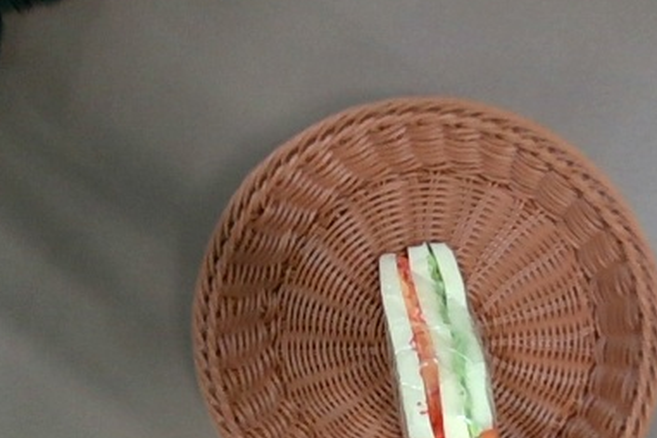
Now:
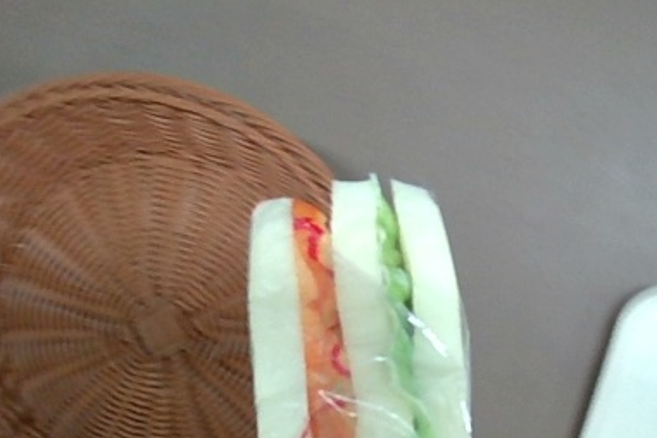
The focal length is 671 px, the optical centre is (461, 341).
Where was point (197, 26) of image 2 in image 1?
[578, 85]
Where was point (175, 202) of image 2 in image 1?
[492, 234]
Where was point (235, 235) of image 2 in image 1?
[532, 284]
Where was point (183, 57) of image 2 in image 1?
[553, 107]
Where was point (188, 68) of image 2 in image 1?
[553, 118]
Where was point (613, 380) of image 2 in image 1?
out of view
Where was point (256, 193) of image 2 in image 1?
[566, 255]
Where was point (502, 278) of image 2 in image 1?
out of view
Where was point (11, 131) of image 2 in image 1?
[394, 129]
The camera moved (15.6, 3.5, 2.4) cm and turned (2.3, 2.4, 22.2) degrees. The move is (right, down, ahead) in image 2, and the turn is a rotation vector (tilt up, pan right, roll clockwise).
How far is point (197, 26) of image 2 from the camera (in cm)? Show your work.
Same point in image 1: (578, 85)
Lens distortion: small
With the camera's turn undone = (578, 85) rotated by (-2.3, -2.4, -22.2) degrees = (450, 96)
Shift in x = 450 - 197 = 253 px
Pixels from centre = 450 - 461 = -11 px
Depth = (focal length * move right - pixels from centre * move ahead) / shift = (671 * 15.6 - (-11) * 2.4) / 253 = (10467.6 - (-26.4)) / 253 = 10494 / 253 = 41.5 cm
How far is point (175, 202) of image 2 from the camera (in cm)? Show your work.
Same point in image 1: (492, 234)
Lens distortion: small
With the camera's turn undone = (492, 234) rotated by (-2.3, -2.4, -22.2) degrees = (427, 262)
Shift in x = 427 - 175 = 252 px
Pixels from centre = 427 - 461 = -34 px
Depth = (focal length * move right - pixels from centre * move ahead) / shift = (671 * 15.6 - (-34) * 2.4) / 252 = (10467.6 - (-81.6)) / 252 = 10549.2 / 252 = 41.9 cm
